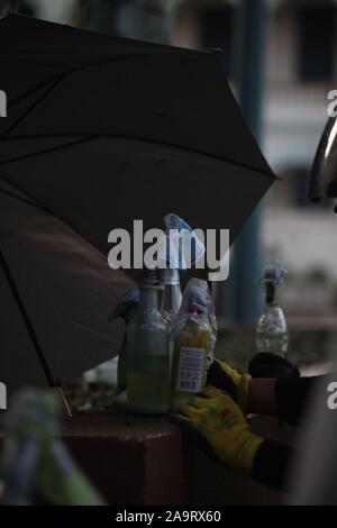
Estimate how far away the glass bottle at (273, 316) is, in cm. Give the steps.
Edges: (272, 265), (272, 354)
True size ≈ 34.8 cm
Apparent size = 354 - 265 = 89 px
Focal length ≈ 1180 px
Distance from the camera = focal length · true size / apparent size = 1180 · 34.8 / 89 = 461.4 cm
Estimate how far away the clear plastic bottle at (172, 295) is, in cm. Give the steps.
Edges: (170, 268), (171, 323)
True size ≈ 17.3 cm
Apparent size = √((171 - 170)² + (323 - 268)²) = 55 px
Distance from the camera = focal length · true size / apparent size = 1180 · 17.3 / 55 = 371.2 cm
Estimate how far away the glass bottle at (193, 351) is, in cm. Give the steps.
Edges: (196, 278), (183, 405)
True size ≈ 37.3 cm
Apparent size = √((196 - 183)² + (405 - 278)²) = 128 px
Distance from the camera = focal length · true size / apparent size = 1180 · 37.3 / 128 = 343.9 cm
